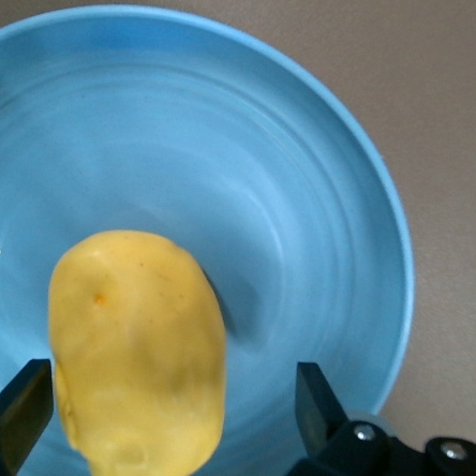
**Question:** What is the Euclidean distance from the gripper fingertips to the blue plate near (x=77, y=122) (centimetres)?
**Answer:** approx. 10.2cm

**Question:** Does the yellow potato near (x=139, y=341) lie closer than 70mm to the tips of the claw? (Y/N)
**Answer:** Y

